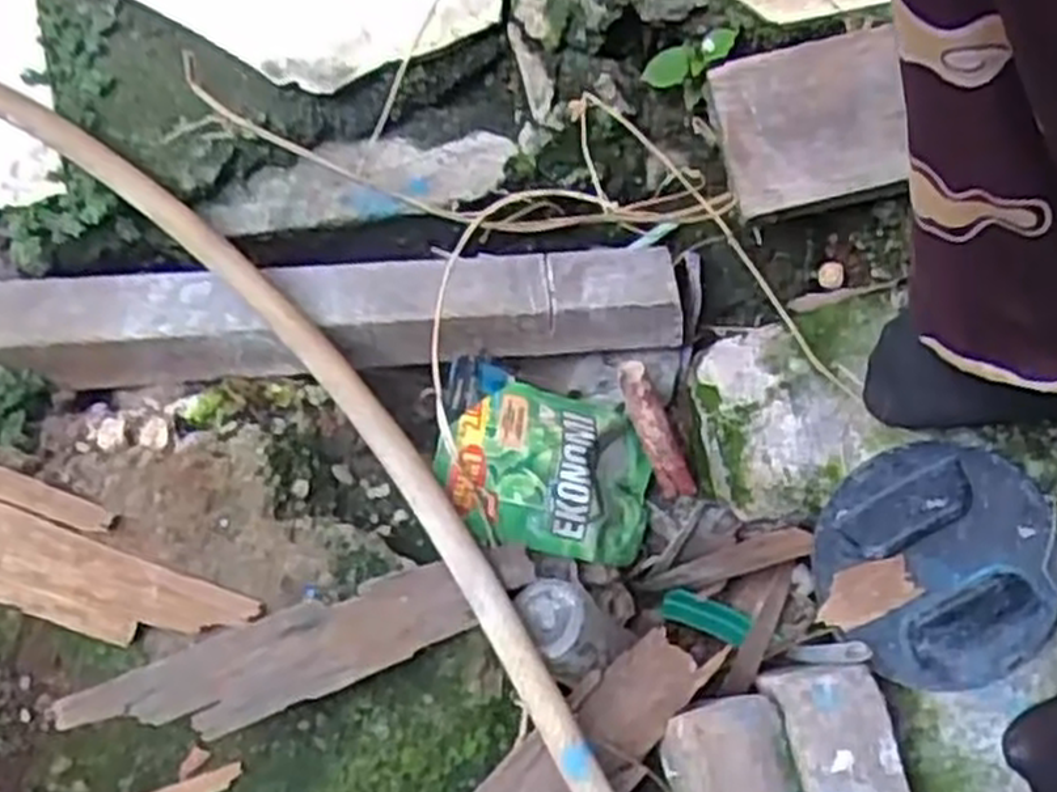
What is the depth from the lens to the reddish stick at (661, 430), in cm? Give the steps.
Edge pixels: (625, 361), (684, 496)
Real span parallel to the image plane ≈ 9.5 cm
Span in the image = √((684 − 625)² + (496 − 361)²) = 147 px
Focal length ≈ 1030 px
Distance = focal length × real span ÷ span in the image = 1030 × 9.5 ÷ 147 = 66.6 cm
